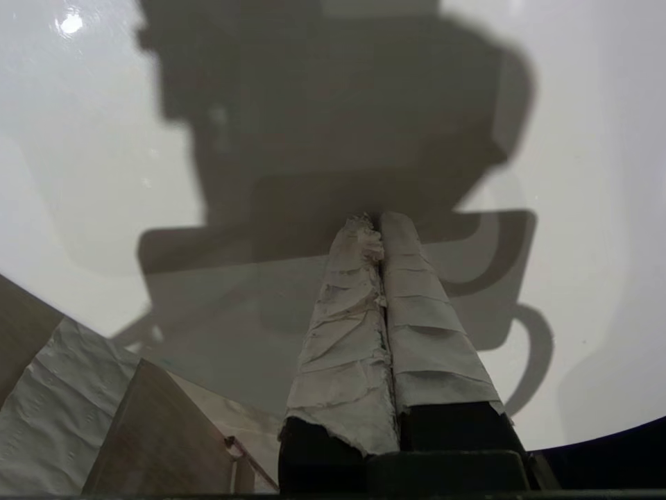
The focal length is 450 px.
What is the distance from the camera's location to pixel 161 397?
706mm

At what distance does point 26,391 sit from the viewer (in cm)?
38.6

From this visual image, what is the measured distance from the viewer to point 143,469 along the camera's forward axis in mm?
614

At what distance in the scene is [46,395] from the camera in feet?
1.31

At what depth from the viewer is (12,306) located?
1.745ft

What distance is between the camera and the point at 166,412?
70.7 cm

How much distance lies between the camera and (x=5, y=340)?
0.50 meters

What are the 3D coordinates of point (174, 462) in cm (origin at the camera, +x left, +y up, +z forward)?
(24.8, -33.2, 69.7)

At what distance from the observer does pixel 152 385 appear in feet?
2.29

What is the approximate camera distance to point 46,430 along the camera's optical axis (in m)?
0.39

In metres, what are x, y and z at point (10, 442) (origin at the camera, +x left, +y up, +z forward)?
(0.257, -0.153, 0.352)

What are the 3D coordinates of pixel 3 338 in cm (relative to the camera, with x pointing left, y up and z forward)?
(37.4, -10.0, 50.3)
